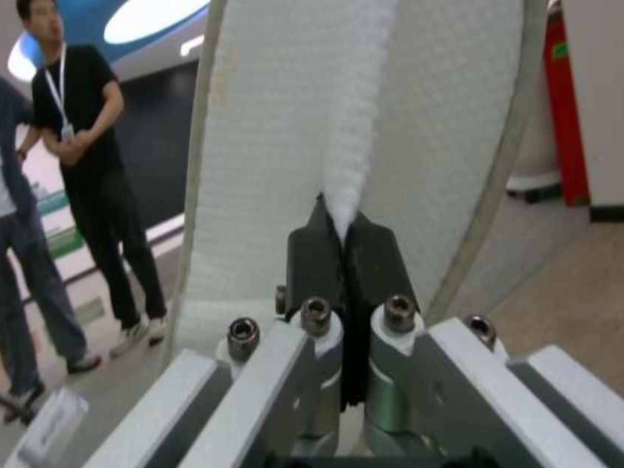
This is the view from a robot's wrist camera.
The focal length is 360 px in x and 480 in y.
In this photo, of pixel (511, 241) and pixel (136, 148), the more distant one is pixel (136, 148).
Pixel (563, 246) lies at roughly 1211mm from the camera.
The camera's distance to pixel (612, 39) comes out to 1118mm.
Pixel (502, 282) appears at a camera distance of 1177mm.
The estimated distance from pixel (502, 282) to pixel (511, 241) is 282mm.
Pixel (612, 39) lies at a distance from pixel (602, 50) of about 32mm.
The camera's distance to pixel (603, 62) comes out to 1150mm.
